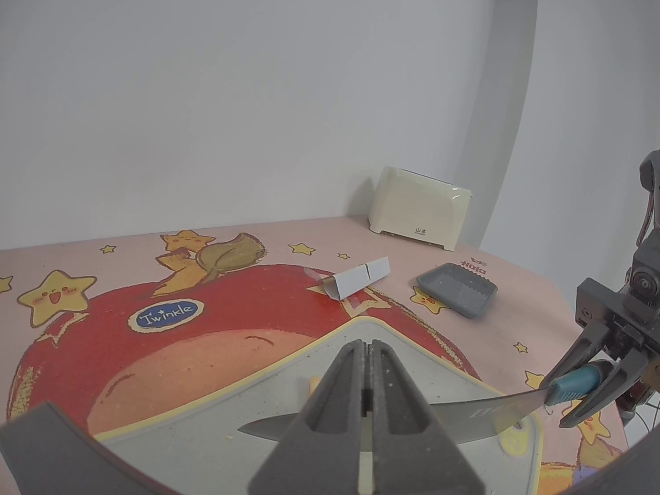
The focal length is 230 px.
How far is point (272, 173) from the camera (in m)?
0.399
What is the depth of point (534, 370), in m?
0.202
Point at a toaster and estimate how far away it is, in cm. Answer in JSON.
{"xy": [414, 205], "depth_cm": 55.2}
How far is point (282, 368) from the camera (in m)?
0.148
